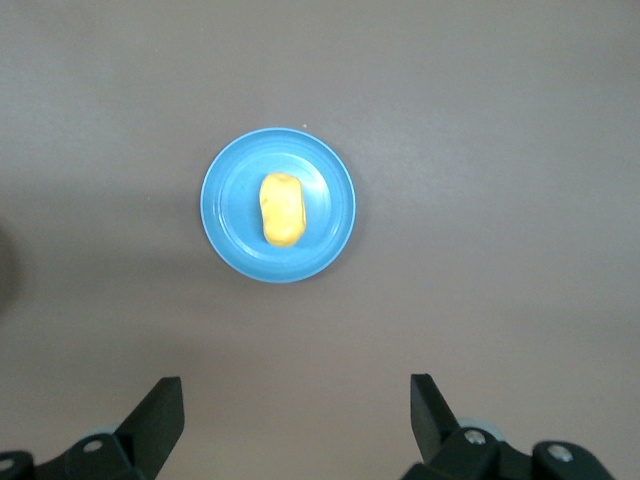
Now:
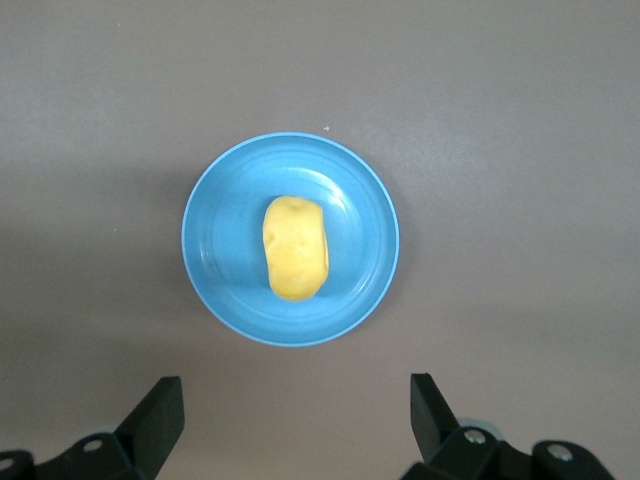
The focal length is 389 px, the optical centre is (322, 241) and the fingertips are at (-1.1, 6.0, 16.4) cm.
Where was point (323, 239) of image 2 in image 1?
[302, 203]
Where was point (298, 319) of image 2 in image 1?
[284, 264]
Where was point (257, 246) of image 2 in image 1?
[255, 210]
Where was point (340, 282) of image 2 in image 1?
[314, 237]
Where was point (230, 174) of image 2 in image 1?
[235, 158]
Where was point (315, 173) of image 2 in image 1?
[297, 157]
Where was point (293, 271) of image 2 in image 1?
[281, 223]
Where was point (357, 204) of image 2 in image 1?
[326, 180]
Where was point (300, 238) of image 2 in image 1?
[286, 201]
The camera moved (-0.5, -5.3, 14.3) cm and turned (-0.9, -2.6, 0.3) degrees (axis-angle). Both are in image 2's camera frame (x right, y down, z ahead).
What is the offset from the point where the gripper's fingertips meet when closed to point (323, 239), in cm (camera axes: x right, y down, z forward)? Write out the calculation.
In image 1: (302, 203)
Lens distortion: small
With the camera's turn undone = (302, 203) rotated by (0.9, 2.6, -0.3) degrees = (319, 197)
Disparity in y = 197 - 239 = -42 px
Pixels from centre = 197 - 241 = -44 px
Depth = (focal length · move down - pixels from centre · move ahead) / disparity = (389 · (-5.3) - (-44) · 14.3) / (-42) = (-2061.7 - (-629.2)) / (-42) = -1432.5 / (-42) = 34.1 cm
Right of the camera = (x - centre x) · depth / focal length = (323 - 322) · 34.1 / 389 = 0.1 cm
Down from the camera = (y - centre y) · depth / focal length = (239 - 241) · 34.1 / 389 = -0.2 cm
Offset = (right, down, depth) - fingertips = (0.1, -0.2, 34.1) - (-1.1, 6.0, 16.4) = (1.2, -6.2, 17.7) cm
Would closing now pinch that exact spot? no
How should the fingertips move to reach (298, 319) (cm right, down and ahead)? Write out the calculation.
In image 1: (284, 264)
Lens distortion: small
With the camera's turn undone = (284, 264) rotated by (0.9, 2.6, -0.3) degrees = (302, 258)
Disparity in y = 258 - 319 = -61 px
Pixels from centre = 258 - 241 = 17 px
Depth = (focal length · move down - pixels from centre · move ahead) / disparity = (389 · (-5.3) - 17 · 14.3) / (-61) = (-2061.7 - 243.1) / (-61) = -2304.8 / (-61) = 37.8 cm
Right of the camera = (x - centre x) · depth / focal length = (298 - 322) · 37.8 / 389 = -2.3 cm
Down from the camera = (y - centre y) · depth / focal length = (319 - 241) · 37.8 / 389 = 7.6 cm
Offset = (right, down, depth) - fingertips = (-2.3, 7.6, 37.8) - (-1.1, 6.0, 16.4) = (-1.2, 1.6, 21.4) cm
Would closing now pinch that exact spot? no
